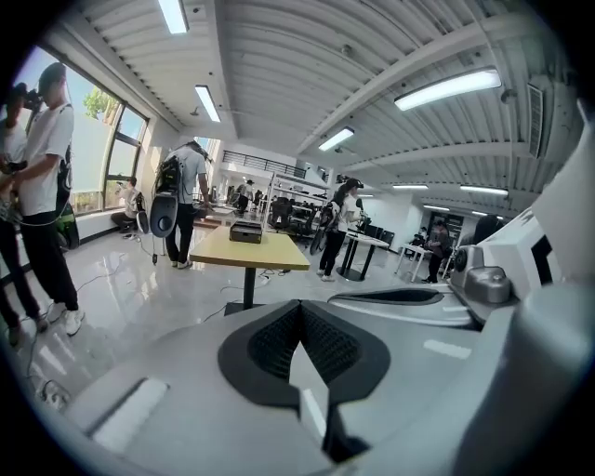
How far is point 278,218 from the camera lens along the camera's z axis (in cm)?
1858.9

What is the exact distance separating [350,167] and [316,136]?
950.0cm

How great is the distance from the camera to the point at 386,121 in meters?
9.67

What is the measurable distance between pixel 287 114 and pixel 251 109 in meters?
3.94

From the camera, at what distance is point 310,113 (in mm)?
11421

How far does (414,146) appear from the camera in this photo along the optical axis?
11.54 m

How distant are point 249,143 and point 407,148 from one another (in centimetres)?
2081.8

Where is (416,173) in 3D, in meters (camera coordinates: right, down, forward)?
(17.038, -9.394, 16.667)

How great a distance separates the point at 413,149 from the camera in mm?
12107

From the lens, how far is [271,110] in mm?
11432

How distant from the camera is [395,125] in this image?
9.79m

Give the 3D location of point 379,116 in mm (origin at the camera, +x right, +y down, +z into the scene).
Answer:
(6960, -10777, 9420)

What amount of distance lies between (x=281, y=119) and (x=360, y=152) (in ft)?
36.42

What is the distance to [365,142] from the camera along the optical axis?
1431.0cm

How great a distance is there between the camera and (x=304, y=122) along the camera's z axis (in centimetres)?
1299.8

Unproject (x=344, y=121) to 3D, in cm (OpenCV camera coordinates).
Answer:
(423.8, -1163.8, 1159.8)
